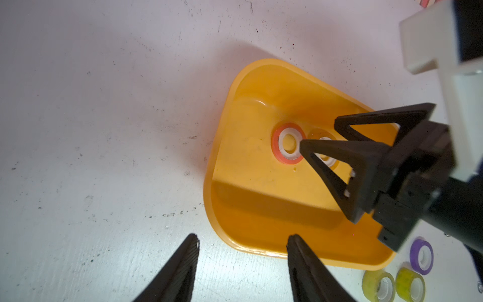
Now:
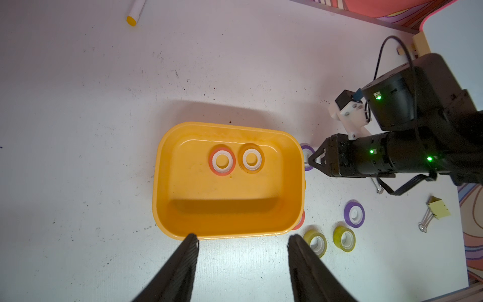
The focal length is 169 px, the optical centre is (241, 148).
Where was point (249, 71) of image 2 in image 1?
[335, 40]
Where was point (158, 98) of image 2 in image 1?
[221, 30]
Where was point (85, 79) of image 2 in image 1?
out of view
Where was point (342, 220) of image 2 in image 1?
[407, 260]
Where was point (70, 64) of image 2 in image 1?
out of view
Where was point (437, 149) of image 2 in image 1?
moved
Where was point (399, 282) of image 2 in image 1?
out of view
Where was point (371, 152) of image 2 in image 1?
moved
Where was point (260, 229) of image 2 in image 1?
[343, 256]
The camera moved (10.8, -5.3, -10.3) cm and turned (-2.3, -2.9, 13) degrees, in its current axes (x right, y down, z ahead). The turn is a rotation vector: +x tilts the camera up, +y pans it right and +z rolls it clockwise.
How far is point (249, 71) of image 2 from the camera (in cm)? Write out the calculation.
Same point in image 1: (335, 40)
Lens distortion: small, but non-square pixels can throw off triangulation
Estimated depth ≈ 36.4 cm
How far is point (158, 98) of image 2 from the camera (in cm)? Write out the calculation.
Same point in image 1: (221, 30)
Lens distortion: small, but non-square pixels can throw off triangulation
Estimated depth ≈ 31.2 cm
